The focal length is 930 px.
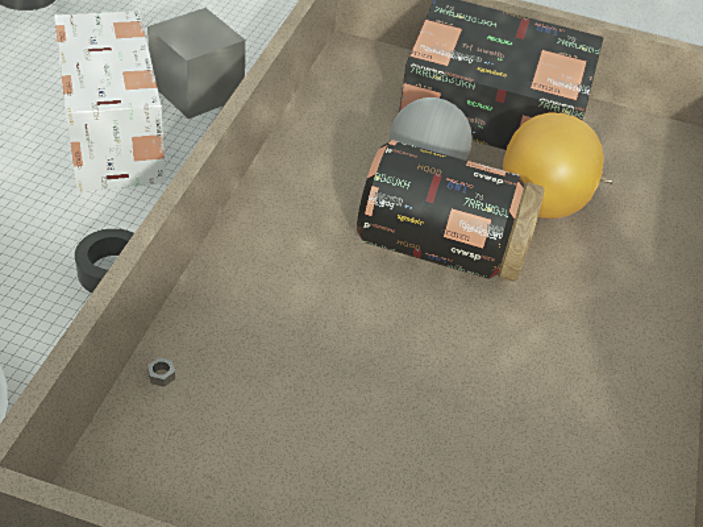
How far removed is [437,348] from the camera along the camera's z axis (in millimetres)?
649

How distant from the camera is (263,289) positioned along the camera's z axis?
0.671m

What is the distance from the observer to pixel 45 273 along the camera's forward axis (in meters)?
0.664

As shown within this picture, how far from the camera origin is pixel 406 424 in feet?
1.972

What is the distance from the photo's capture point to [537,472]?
1.922 feet

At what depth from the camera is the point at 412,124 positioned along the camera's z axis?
0.731 meters

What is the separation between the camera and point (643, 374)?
2.135ft

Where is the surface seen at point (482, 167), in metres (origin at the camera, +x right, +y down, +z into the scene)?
(0.094, -0.069, 0.671)

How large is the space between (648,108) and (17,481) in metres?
0.654

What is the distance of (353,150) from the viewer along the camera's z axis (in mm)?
791

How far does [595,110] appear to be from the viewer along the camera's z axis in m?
0.870

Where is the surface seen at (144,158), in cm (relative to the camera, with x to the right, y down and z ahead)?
(-15.9, -8.0, 71.9)

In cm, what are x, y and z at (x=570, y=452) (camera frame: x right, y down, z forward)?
(14.2, 12.2, 59.9)
